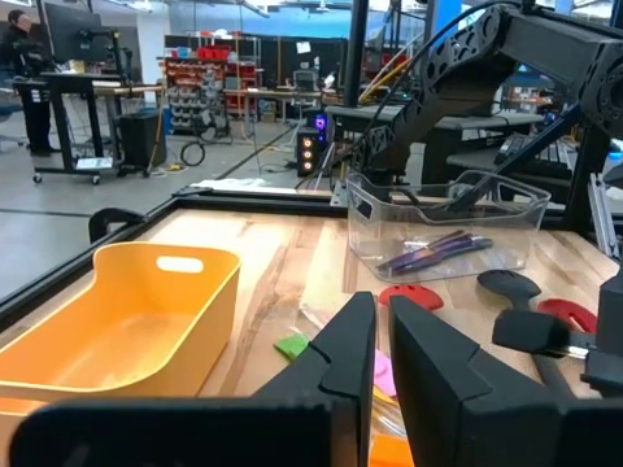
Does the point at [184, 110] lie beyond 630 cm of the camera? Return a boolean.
false
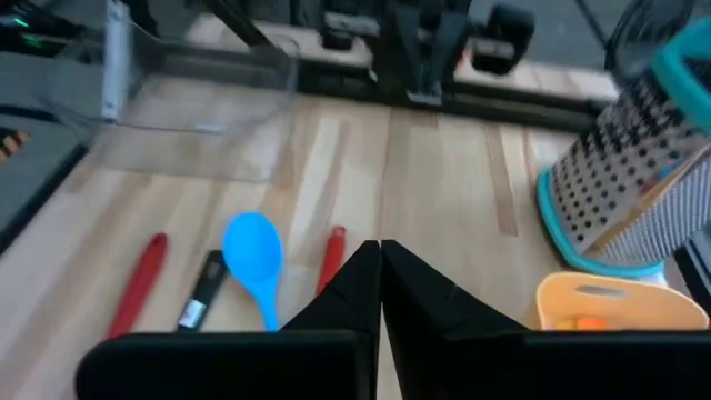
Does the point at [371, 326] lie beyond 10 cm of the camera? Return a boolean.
false
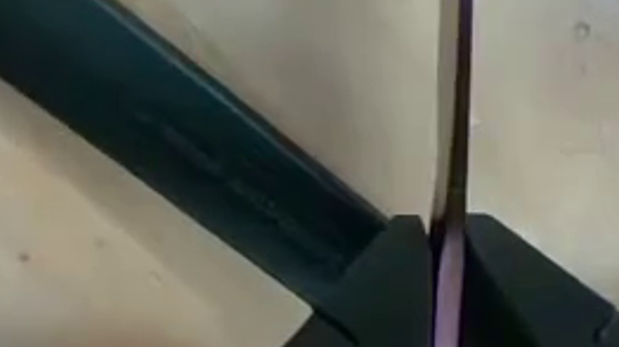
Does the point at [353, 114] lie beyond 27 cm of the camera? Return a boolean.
false
